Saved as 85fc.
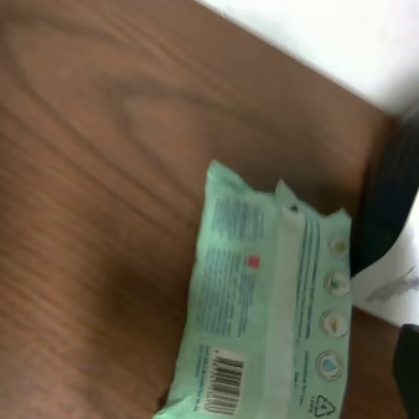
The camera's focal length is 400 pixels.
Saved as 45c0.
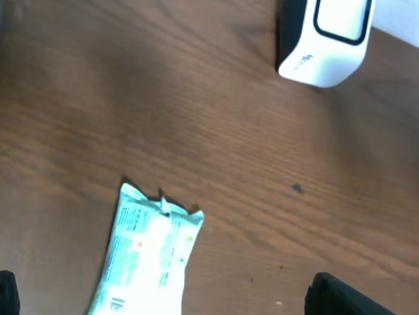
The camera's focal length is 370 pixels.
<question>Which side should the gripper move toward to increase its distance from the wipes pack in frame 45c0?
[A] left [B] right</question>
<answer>[B]</answer>
